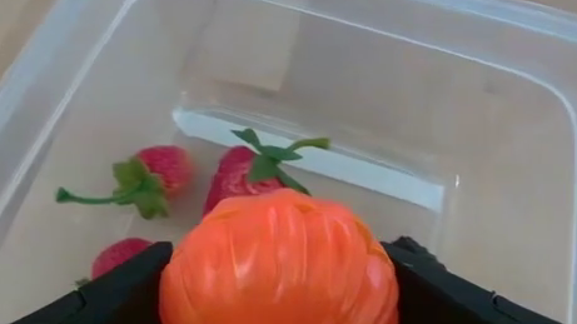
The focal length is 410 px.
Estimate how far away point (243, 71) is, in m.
0.180
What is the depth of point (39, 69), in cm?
11.1
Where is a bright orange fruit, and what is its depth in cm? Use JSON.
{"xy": [278, 300], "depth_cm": 7.8}
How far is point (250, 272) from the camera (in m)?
0.079
